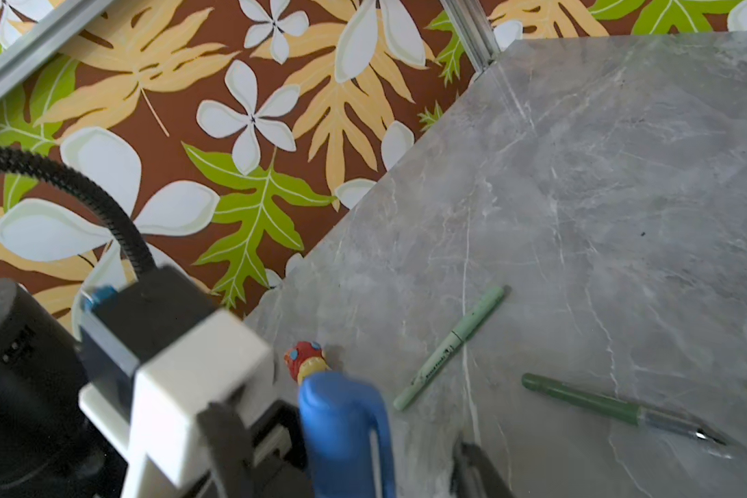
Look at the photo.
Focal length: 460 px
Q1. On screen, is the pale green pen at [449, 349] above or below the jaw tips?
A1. above

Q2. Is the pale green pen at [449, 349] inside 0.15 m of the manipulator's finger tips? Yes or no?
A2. no

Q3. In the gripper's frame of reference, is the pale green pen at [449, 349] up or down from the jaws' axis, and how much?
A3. down by 0.202 m

